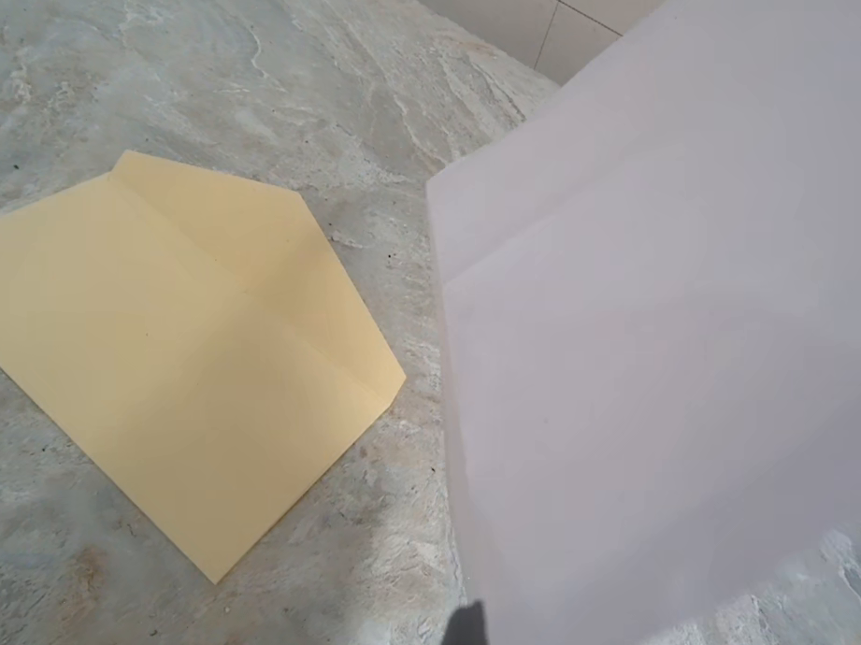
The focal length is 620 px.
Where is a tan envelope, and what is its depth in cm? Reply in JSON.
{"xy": [181, 342], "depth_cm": 32.0}
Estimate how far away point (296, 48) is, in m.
0.539
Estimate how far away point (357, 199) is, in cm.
43.3
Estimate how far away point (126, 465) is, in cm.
27.2
